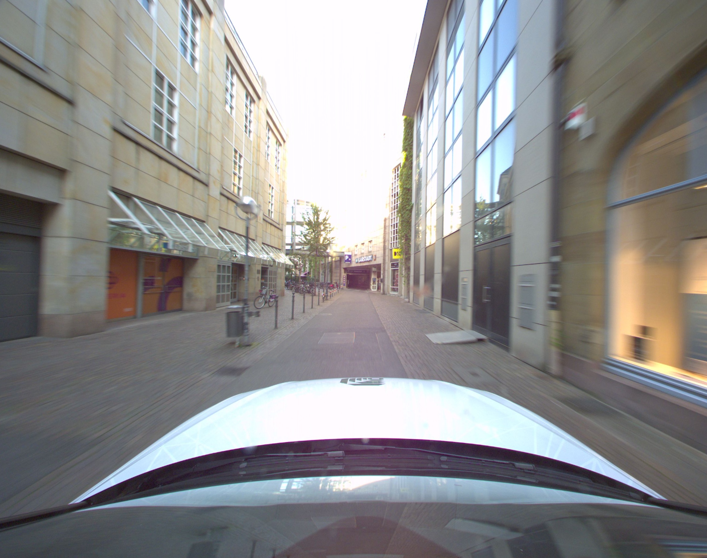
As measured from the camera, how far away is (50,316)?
20.5 ft

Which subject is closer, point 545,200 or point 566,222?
point 566,222

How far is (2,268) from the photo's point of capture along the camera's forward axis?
5.56 metres

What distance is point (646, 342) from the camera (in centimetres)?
363

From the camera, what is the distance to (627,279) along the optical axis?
12.1ft

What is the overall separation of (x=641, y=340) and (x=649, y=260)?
1190mm

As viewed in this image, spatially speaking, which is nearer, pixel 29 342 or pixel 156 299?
pixel 29 342

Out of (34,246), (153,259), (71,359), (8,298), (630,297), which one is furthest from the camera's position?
(153,259)

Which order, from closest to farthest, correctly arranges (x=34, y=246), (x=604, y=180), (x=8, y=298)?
1. (x=604, y=180)
2. (x=8, y=298)
3. (x=34, y=246)

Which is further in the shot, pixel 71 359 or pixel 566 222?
pixel 71 359

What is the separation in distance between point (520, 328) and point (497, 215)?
2707 mm

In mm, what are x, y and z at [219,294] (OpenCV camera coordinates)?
(-6939, 823, 13171)

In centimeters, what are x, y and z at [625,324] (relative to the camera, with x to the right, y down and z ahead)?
(373, 65, 370)

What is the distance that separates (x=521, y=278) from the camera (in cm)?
494

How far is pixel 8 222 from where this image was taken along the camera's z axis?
18.3 ft

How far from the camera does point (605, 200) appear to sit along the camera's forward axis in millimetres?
3641

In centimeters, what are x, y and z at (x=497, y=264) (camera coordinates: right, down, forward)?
(314, -28, 595)

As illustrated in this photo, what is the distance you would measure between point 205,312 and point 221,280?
2.42 metres

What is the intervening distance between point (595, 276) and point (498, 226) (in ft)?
13.3

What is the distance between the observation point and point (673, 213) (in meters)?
3.95

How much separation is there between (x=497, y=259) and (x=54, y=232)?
10342mm

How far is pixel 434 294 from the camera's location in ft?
36.8

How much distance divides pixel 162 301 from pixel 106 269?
372 cm
